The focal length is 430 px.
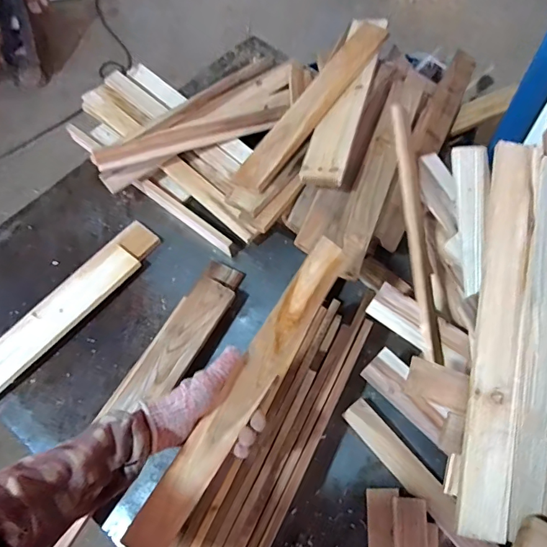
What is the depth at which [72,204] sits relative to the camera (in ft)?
3.123

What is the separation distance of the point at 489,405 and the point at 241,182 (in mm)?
551

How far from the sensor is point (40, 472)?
40.0cm

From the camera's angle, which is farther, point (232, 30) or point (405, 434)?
point (232, 30)

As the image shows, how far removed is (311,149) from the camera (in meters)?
0.821

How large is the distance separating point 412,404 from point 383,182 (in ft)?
1.370

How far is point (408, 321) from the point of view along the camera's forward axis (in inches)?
26.25

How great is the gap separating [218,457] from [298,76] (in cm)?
84.2

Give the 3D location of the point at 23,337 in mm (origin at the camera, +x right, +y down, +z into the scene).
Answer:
(-436, 120, 786)

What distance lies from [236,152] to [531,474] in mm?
789

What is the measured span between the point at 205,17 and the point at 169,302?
1.768m

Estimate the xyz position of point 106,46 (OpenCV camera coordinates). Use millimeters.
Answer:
(-718, -962, 2121)

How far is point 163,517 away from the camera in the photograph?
472 mm

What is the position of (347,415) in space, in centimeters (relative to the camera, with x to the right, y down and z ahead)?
(12.5, 24.0, 69.3)

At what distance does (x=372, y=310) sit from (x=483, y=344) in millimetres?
212

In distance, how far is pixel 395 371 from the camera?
2.183ft

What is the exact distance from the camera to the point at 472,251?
0.626m

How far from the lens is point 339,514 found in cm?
62.7

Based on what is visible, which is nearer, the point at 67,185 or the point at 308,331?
the point at 308,331

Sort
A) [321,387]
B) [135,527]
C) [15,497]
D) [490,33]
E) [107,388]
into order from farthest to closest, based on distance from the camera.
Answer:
[490,33] → [107,388] → [321,387] → [135,527] → [15,497]

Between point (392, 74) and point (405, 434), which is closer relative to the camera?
point (405, 434)

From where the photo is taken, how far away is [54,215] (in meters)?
0.941

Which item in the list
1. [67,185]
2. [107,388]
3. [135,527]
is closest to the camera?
[135,527]
